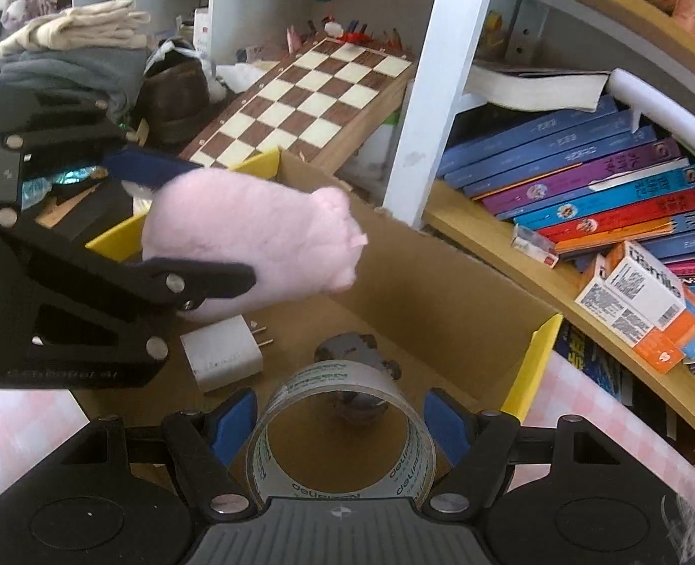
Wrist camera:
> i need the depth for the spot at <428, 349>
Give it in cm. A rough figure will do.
29 cm.
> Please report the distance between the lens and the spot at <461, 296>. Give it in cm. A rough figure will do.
24 cm.
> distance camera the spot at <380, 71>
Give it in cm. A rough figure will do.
36 cm.
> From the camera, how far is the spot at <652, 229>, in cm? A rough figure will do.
28 cm.
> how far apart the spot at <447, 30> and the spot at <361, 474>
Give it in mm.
349 mm.
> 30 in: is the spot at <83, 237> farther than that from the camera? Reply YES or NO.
NO.
